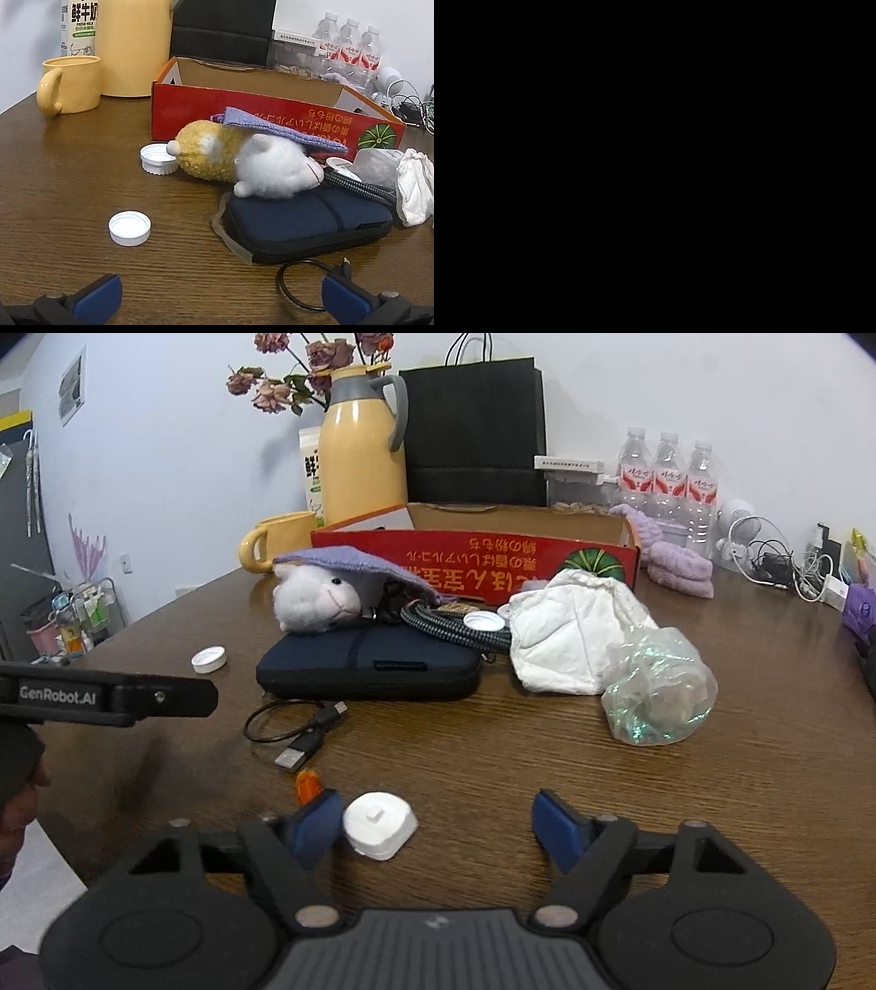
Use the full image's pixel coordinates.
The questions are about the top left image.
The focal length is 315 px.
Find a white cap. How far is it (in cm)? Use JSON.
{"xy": [130, 228], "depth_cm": 21.2}
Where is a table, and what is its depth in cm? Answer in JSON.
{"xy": [14, 191], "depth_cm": 24.2}
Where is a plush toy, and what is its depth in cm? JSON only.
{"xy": [246, 165], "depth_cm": 21.8}
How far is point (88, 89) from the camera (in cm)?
42.2
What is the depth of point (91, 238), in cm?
21.1
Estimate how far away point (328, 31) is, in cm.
67.4
